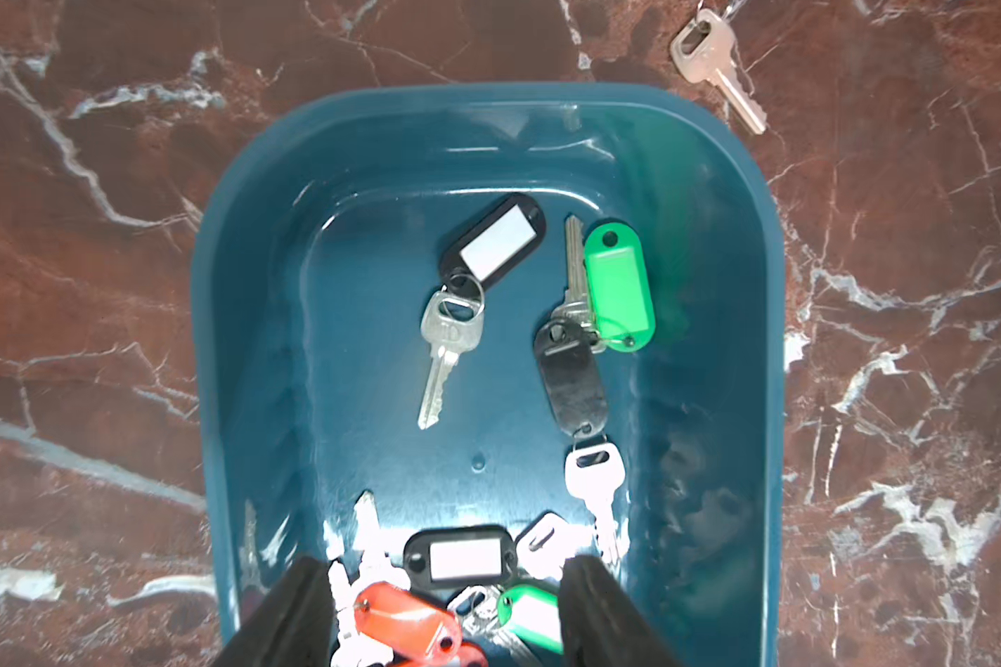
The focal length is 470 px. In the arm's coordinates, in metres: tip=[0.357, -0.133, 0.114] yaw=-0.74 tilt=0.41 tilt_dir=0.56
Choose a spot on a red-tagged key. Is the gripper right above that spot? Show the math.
Red-tagged key: at (421, 630)
Going straight down, the gripper lands at: (416, 424)
Offset right in the image ≈ 0.002 m
Offset up in the image ≈ -0.082 m
Image right, in the arm's axes = (cos(yaw), sin(yaw)) = (cos(-0.74), sin(-0.74)) = (0.738, -0.674)
Image up, in the arm's axes = (-sin(yaw), cos(yaw)) = (0.674, 0.738)
Move = offset right * image right + offset up * image up = 0.002 * (0.738, -0.674) + (-0.082) * (0.674, 0.738) = (-0.054, -0.062) m
Goal = tip + move = (0.357, -0.133) + (-0.054, -0.062) = (0.303, -0.195) m
Length of the move = sqrt((-0.054)^2 + (-0.062)^2) = 0.082 m
Lined up (within 0.02 m)? 0.082 >= 0.02, so no
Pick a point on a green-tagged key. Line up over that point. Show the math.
Green-tagged key: at (613, 252)
Going straight down, the gripper lands at: (416, 424)
Offset right in the image ≈ 0.080 m
Offset up in the image ≈ 0.065 m
Image right, in the arm's axes = (cos(yaw), sin(yaw)) = (cos(-0.74), sin(-0.74)) = (0.738, -0.674)
Image up, in the arm's axes = (-sin(yaw), cos(yaw)) = (0.674, 0.738)
Move = offset right * image right + offset up * image up = 0.080 * (0.738, -0.674) + 0.065 * (0.674, 0.738) = (0.103, -0.006) m
Goal = tip + move = (0.357, -0.133) + (0.103, -0.006) = (0.460, -0.139) m
Length of the move = sqrt(0.103^2 + (-0.006)^2) = 0.103 m
Lined up to begin with (within 0.02 m)? 0.103 >= 0.02, so no
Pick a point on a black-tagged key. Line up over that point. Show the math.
Black-tagged key: at (562, 352)
Going straight down, the gripper lands at: (416, 424)
Offset right in the image ≈ 0.060 m
Offset up in the image ≈ 0.028 m
Image right, in the arm's axes = (cos(yaw), sin(yaw)) = (cos(-0.74), sin(-0.74)) = (0.738, -0.674)
Image up, in the arm's axes = (-sin(yaw), cos(yaw)) = (0.674, 0.738)
Move = offset right * image right + offset up * image up = 0.060 * (0.738, -0.674) + 0.028 * (0.674, 0.738) = (0.063, -0.020) m
Goal = tip + move = (0.357, -0.133) + (0.063, -0.020) = (0.420, -0.153) m
Length of the move = sqrt(0.063^2 + (-0.020)^2) = 0.066 m
Lined up to begin with (within 0.02 m)? 0.066 >= 0.02, so no
